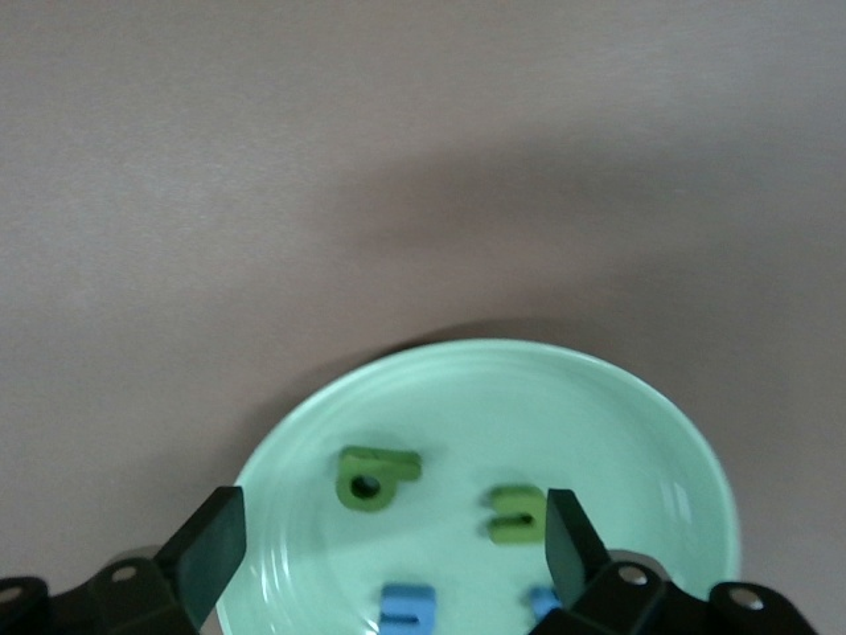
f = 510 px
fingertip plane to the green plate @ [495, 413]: 4.0cm
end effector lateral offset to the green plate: right by 3.7cm
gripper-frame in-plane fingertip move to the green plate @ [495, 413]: right by 3.7cm / up by 2.3cm
